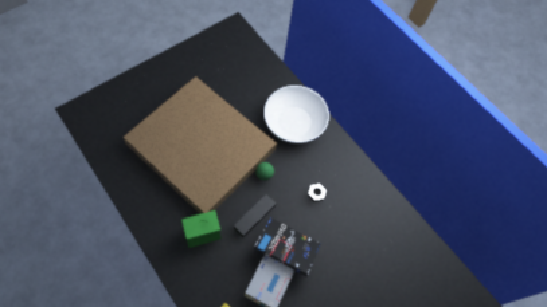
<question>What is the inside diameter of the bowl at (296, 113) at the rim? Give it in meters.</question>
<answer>0.143</answer>
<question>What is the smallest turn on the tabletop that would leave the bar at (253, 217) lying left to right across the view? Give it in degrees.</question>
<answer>46</answer>
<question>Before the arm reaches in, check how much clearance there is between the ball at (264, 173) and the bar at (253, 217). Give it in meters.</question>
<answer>0.033</answer>
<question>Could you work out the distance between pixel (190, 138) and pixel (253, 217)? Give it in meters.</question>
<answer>0.223</answer>
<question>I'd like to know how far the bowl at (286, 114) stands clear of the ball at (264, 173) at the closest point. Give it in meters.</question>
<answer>0.062</answer>
